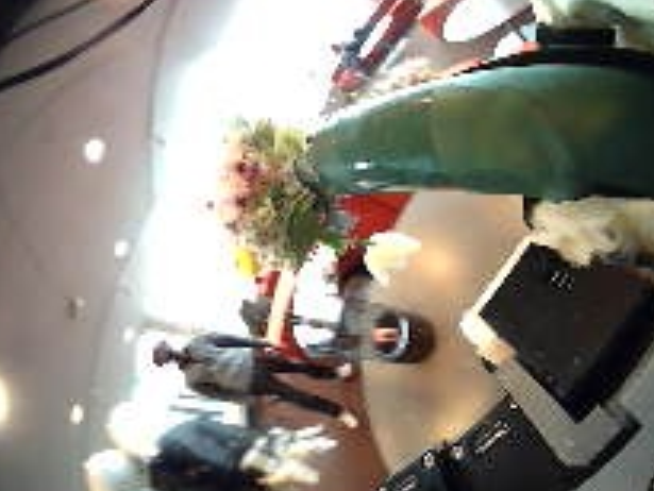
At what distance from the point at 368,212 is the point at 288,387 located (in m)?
1.55

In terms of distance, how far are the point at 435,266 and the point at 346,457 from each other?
7.303ft

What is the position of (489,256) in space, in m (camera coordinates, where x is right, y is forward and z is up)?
(0.305, 0.395, -0.011)

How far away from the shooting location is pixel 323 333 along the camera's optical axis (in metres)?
0.42

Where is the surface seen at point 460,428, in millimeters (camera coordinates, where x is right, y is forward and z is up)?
(236, 310, -325)

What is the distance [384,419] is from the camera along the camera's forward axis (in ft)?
1.61

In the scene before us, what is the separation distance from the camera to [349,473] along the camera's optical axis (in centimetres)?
156.0

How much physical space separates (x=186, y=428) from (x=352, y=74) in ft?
19.10

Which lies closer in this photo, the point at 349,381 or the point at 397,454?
the point at 397,454

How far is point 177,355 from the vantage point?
1.46 metres

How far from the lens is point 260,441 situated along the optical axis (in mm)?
218

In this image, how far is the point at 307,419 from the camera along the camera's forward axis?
256.2 centimetres

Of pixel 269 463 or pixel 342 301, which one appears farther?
pixel 342 301

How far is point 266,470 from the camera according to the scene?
0.573 feet

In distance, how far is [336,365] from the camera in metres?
2.31

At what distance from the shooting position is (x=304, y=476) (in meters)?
0.17

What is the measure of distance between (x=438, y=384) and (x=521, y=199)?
15.71 inches

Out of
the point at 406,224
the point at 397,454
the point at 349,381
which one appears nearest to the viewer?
the point at 397,454

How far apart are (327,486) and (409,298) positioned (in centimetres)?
265.6

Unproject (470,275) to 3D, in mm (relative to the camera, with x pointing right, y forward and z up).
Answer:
(282, 422, -52)

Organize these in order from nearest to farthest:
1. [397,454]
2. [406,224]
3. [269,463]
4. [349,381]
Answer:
[269,463] → [397,454] → [406,224] → [349,381]

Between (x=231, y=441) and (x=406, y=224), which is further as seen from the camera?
(x=406, y=224)

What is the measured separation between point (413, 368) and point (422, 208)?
0.42 m
